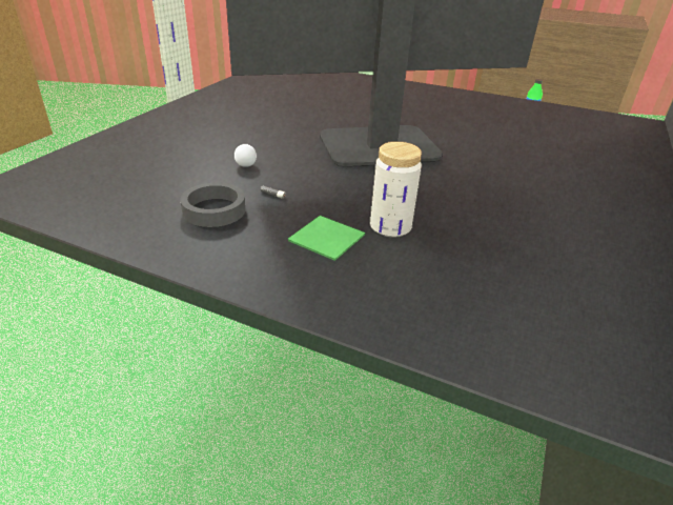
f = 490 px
How far back from the lens is the jar @ (395, 188)? -> ~672 mm.
Distance of the monitor @ (380, 49) relative to the jar @ (395, 188)? -> ~323 mm.
Next: depth of pixel (67, 410) minus depth of the monitor @ (380, 49). -> ~592 mm.
Which is nearest the camera out of the ball @ (245, 155) and pixel (412, 155)? -> Pixel (412, 155).
How far away from the viewer does pixel (495, 387) sit? -> ~503 mm.
How far do you reckon pixel (517, 54) is from the ball @ (245, 155)? -> ~551 mm.
how far away is pixel (325, 11) from the camera in this shot -> ~825 mm.
Is the camera closer to pixel (595, 426) than to pixel (517, 54)? Reply YES or NO. -> YES.
